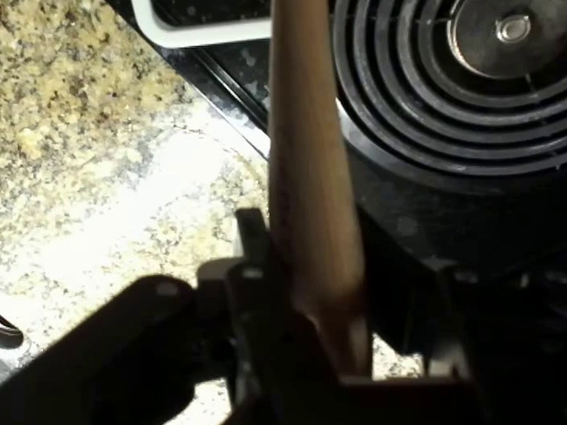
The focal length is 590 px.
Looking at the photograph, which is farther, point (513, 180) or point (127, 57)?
point (127, 57)

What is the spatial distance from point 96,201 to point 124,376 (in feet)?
1.447

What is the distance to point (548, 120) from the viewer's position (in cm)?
37.3

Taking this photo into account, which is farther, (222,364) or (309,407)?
(222,364)

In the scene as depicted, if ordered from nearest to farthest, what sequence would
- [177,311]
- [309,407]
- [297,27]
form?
[309,407] < [177,311] < [297,27]

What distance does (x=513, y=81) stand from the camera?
1.177 feet

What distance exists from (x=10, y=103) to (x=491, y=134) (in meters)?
0.362

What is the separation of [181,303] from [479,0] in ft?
0.929

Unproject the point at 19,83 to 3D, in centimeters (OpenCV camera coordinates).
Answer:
(-21.3, -10.4, 45.3)

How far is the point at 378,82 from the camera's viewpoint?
0.367m

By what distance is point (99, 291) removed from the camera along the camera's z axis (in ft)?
1.935

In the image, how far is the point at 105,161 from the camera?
49.2cm

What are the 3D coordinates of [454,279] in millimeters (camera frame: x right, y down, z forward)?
(35, 14, 131)

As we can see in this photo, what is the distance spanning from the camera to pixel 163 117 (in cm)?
46.2

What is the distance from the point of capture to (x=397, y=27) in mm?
344

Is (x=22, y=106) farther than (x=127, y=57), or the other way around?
(x=22, y=106)

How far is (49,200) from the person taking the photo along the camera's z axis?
522mm

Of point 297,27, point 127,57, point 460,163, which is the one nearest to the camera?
point 297,27

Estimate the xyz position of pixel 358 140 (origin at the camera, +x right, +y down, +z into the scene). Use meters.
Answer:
(0.047, -0.047, 0.395)

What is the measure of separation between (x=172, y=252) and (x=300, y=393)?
0.474 metres

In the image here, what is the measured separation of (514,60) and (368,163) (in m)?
0.105

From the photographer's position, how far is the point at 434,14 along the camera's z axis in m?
0.338

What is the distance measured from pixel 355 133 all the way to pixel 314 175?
0.253m
